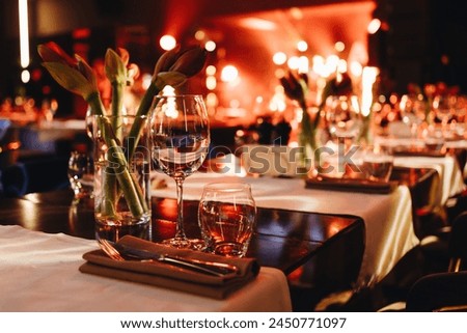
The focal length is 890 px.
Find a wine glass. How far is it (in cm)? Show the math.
Location: (180, 147)
Edge pixels: (179, 95), (182, 247)
Apparent span = sqrt((182 - 179)**2 + (247 - 95)**2) = 152 px
Real span ~ 22.8 cm
Distance = focal length * real span / apparent span = 890 * 22.8 / 152 = 133.5 cm
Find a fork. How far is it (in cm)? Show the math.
Location: (171, 260)
Edge pixels: (101, 248), (236, 272)
Apparent span = sqrt((236 - 101)**2 + (272 - 248)**2) = 137 px
Real span ~ 17.1 cm
Distance = focal length * real span / apparent span = 890 * 17.1 / 137 = 111.1 cm
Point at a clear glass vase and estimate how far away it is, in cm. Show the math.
Location: (121, 176)
Edge pixels: (119, 116), (122, 234)
Apparent span = sqrt((122 - 119)**2 + (234 - 116)**2) = 118 px
Real span ~ 18.7 cm
Distance = focal length * real span / apparent span = 890 * 18.7 / 118 = 141.0 cm
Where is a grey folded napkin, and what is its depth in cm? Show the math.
Location: (172, 271)
Edge pixels: (83, 256), (253, 277)
Apparent span = sqrt((253 - 83)**2 + (277 - 256)**2) = 171 px
Real span ~ 21.3 cm
Distance = focal length * real span / apparent span = 890 * 21.3 / 171 = 110.9 cm
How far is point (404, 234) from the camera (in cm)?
171.9
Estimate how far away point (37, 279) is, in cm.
114.3
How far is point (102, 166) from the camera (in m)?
1.40
